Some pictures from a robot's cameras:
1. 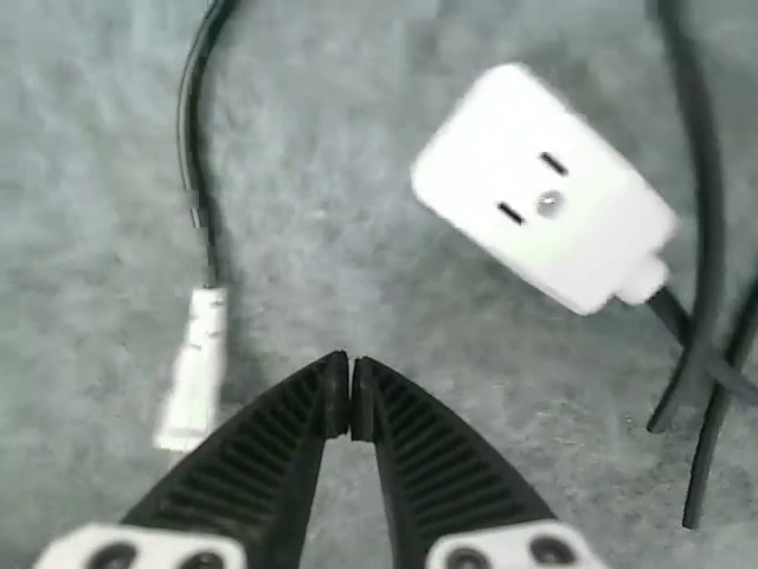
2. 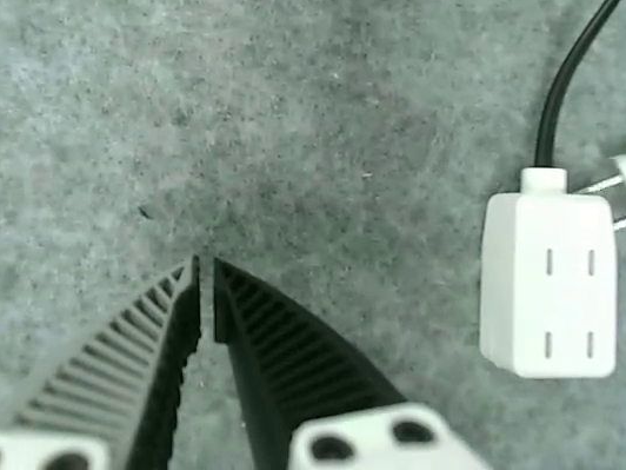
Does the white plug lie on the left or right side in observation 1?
Right.
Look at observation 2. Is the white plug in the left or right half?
Right.
